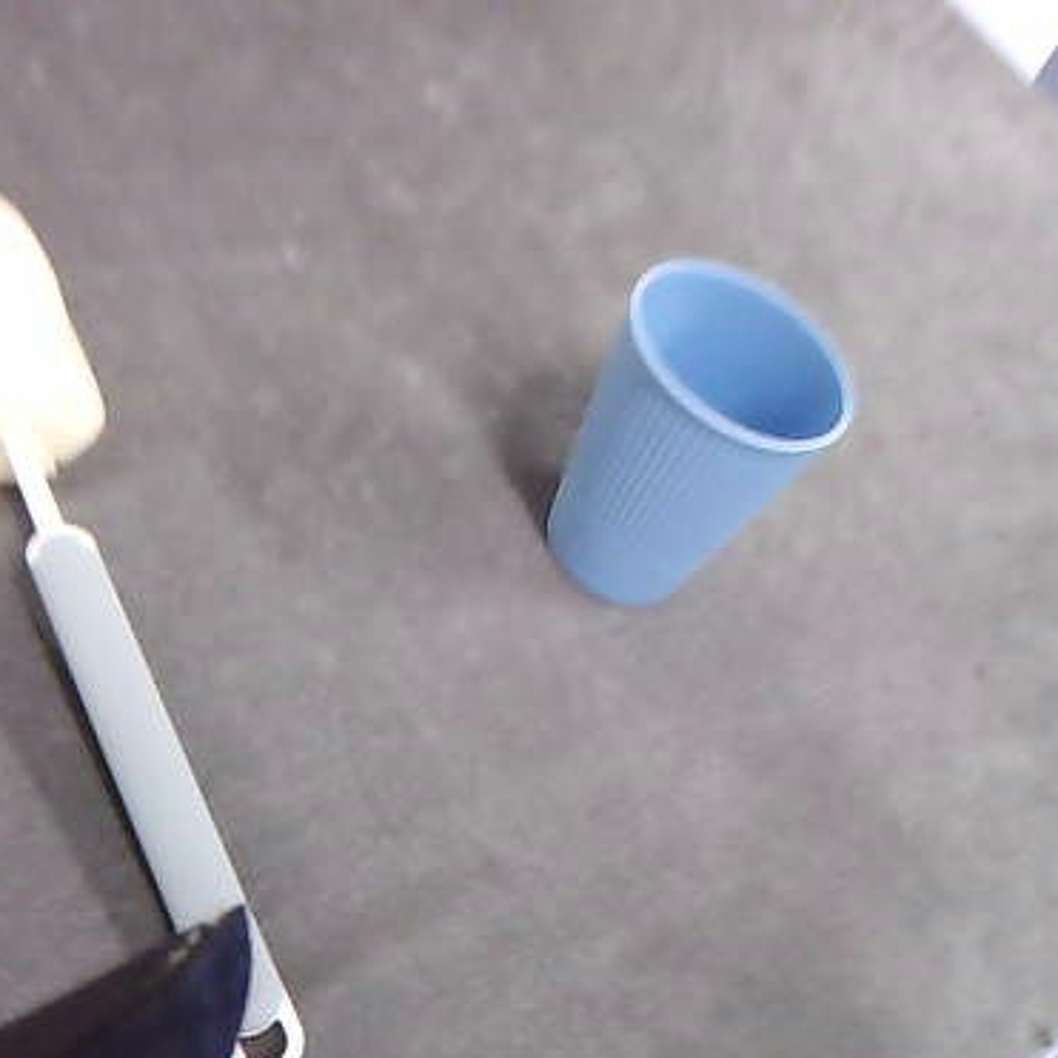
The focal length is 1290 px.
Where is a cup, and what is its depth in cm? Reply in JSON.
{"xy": [757, 355], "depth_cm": 45.6}
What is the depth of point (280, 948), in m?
0.351
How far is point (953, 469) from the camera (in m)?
0.634
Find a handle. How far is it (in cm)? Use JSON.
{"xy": [192, 868], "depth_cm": 33.5}
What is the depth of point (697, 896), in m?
0.423
